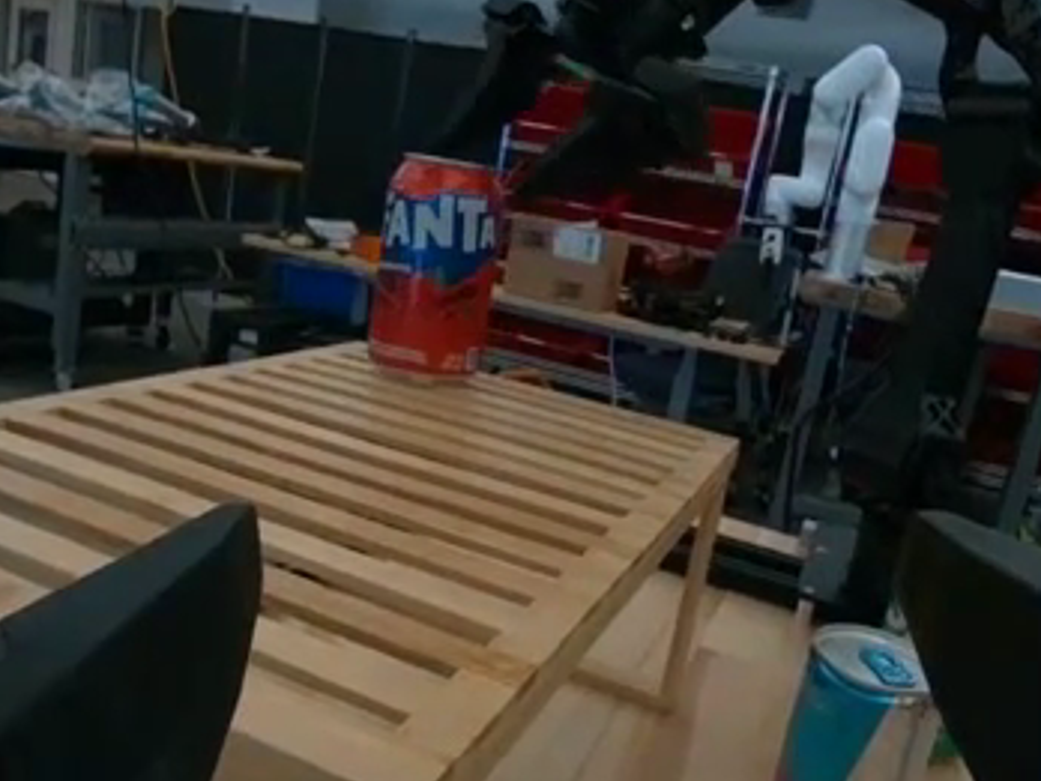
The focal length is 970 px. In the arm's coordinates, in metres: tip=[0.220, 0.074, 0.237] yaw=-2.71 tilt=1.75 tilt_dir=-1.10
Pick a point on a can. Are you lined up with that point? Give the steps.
Can: at (860, 731)
Going straight down, the gripper lands: below the image
Error right in the image ≈ 0.142 m
Error up in the image ≈ 0.233 m
Image right, in the arm's axes = (cos(yaw), sin(yaw)) = (cos(-2.71), sin(-2.71)) = (-0.908, -0.418)
Image up, in the arm's axes = (-sin(yaw), cos(yaw)) = (0.418, -0.908)
Move = error right × image right + error up × image up = 0.142 × (-0.908, -0.418) + 0.233 × (0.418, -0.908) = (-0.032, -0.271) m
Target = tip + move = (0.220, 0.074) + (-0.032, -0.271) = (0.188, -0.197) m
Distance to move = √((-0.032)² + (-0.271)²) = 0.273 m
Lined up (within 0.02 m)? 0.273 ≥ 0.02, so no
